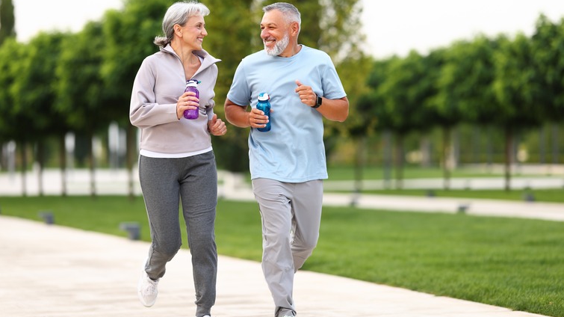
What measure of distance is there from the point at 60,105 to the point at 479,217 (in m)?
14.1

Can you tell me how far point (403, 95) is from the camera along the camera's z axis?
3285 cm

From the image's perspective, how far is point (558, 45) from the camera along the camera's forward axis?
23894mm

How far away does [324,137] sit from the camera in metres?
23.3

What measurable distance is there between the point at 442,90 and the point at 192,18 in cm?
2445

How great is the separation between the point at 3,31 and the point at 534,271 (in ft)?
218

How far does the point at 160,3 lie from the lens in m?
24.0

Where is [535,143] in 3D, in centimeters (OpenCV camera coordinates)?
(1825, -105, 6987)

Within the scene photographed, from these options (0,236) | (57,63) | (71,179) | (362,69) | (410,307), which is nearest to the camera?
(410,307)

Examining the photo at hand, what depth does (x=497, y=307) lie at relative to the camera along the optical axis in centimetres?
724

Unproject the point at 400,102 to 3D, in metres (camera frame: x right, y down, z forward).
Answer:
(3.99, -1.88, 32.89)

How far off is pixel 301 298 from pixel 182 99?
263 centimetres

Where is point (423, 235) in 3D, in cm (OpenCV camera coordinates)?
(213, 116, 1469)

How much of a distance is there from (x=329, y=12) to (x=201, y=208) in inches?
526

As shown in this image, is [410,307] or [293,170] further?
[410,307]

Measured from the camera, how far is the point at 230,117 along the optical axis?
644 centimetres

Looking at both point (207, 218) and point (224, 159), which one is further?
point (224, 159)

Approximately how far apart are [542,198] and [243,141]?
28.5 feet

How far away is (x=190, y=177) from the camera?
6.09 m

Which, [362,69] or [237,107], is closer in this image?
[237,107]

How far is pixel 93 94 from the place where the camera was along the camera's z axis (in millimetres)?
26089

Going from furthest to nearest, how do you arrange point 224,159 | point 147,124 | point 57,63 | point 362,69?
point 224,159 > point 57,63 > point 362,69 > point 147,124

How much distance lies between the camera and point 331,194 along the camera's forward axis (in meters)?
30.5
